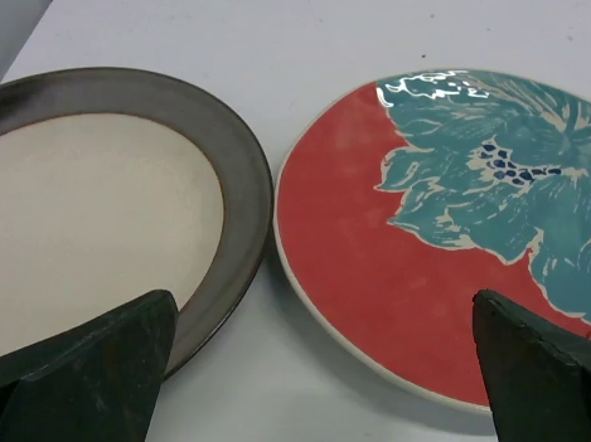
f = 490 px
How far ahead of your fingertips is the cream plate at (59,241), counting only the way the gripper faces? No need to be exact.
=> Approx. 90 millimeters.
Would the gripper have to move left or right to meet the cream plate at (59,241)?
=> Left, no doubt.
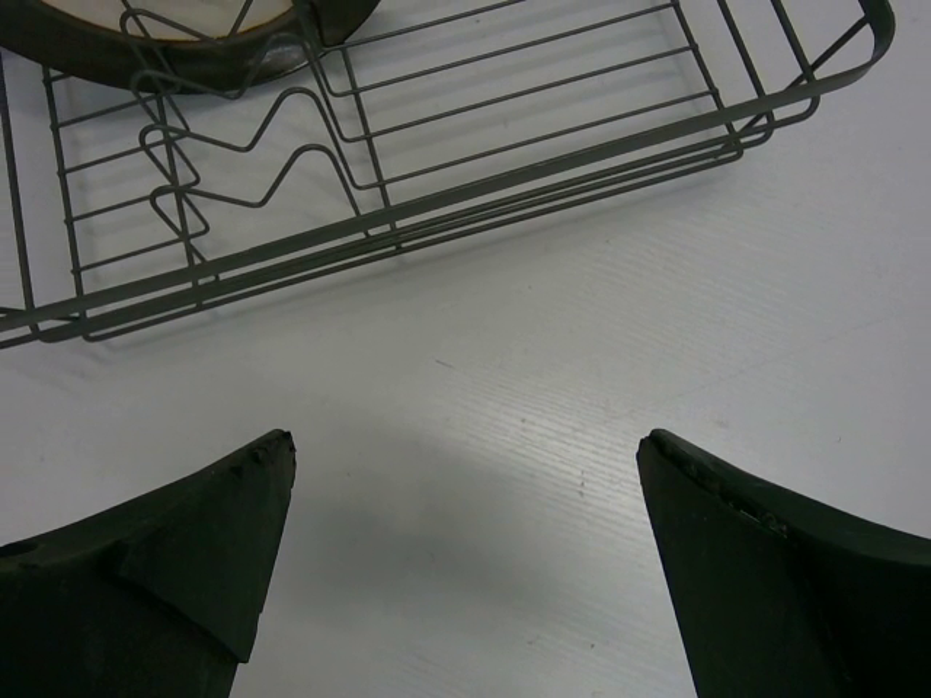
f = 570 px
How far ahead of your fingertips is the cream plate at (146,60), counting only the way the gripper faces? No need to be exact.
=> Approx. 230 millimeters.
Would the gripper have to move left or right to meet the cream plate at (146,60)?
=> Left, no doubt.
